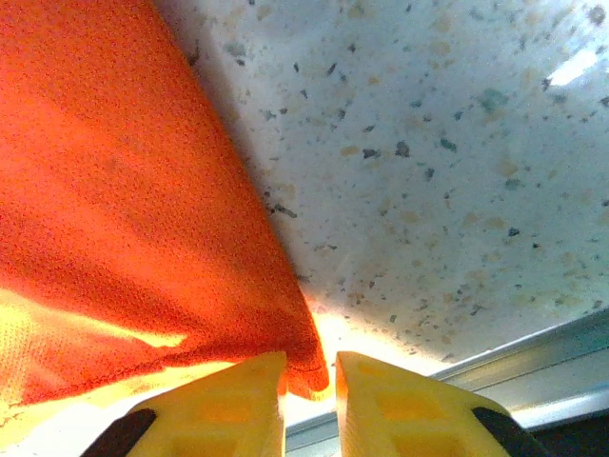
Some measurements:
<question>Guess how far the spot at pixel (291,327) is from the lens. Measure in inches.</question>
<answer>3.6</answer>
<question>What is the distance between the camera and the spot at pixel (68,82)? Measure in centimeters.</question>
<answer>7.1</answer>
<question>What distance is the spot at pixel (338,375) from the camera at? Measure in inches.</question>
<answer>3.5</answer>
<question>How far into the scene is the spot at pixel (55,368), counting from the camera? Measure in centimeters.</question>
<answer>12.3</answer>
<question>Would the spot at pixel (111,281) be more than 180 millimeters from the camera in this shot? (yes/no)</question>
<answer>No.</answer>
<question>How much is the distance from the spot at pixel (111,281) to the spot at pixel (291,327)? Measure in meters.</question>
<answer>0.048</answer>
